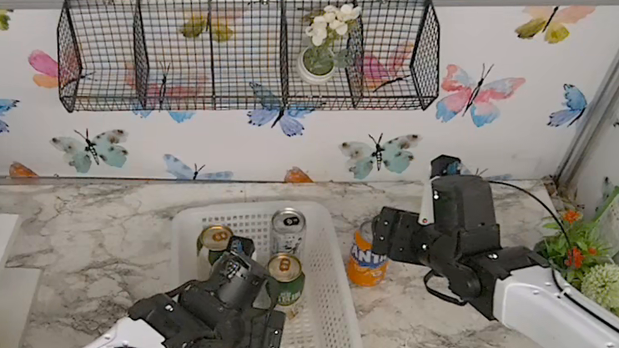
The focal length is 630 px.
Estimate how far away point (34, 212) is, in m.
1.189
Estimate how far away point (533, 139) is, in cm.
118.6
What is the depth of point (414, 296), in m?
1.067
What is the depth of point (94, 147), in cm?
121.0
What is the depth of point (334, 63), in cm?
97.6
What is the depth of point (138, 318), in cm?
59.8
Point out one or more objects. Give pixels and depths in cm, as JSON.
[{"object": "silver drink can", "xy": [288, 224], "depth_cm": 97.5}, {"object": "white flowers in vase", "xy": [329, 29], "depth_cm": 90.5}, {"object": "potted flower plant", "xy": [566, 245], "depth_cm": 92.6}]
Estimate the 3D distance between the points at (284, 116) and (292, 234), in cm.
28.9
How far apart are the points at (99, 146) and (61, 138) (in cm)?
7.4
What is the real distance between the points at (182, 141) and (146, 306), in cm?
62.7
